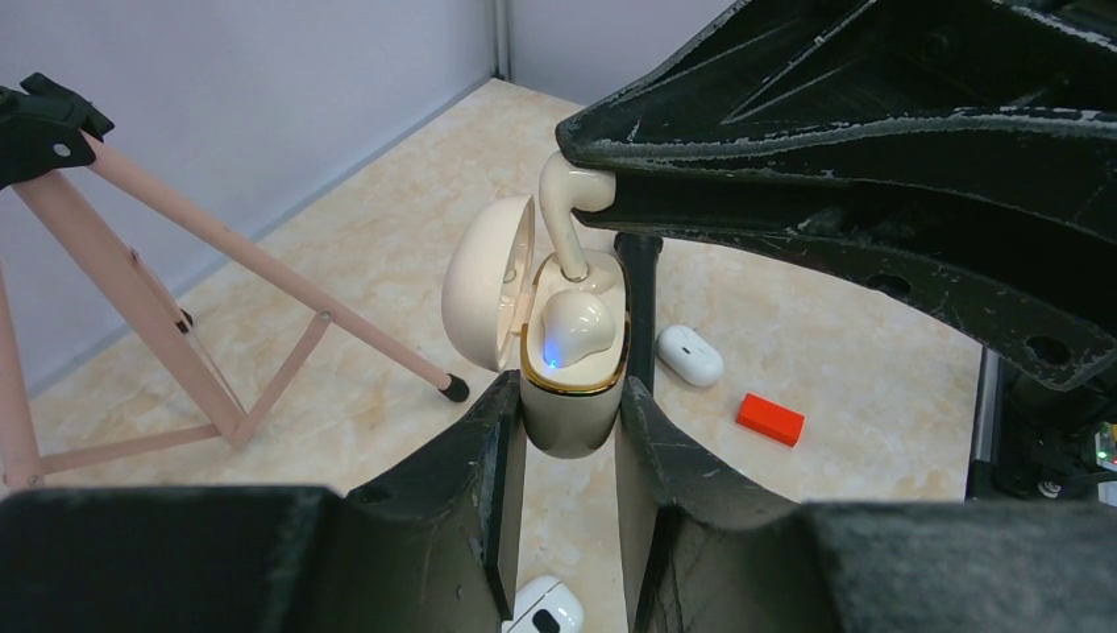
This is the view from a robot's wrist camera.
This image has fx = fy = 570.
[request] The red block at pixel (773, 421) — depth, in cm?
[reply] 46.9 centimetres
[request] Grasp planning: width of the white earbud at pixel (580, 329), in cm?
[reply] 1.5 centimetres
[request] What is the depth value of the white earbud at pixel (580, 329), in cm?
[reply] 11.3 centimetres
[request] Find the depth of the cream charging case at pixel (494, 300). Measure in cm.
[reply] 11.0 centimetres
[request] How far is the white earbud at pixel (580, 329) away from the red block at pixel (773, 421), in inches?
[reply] 15.8 inches
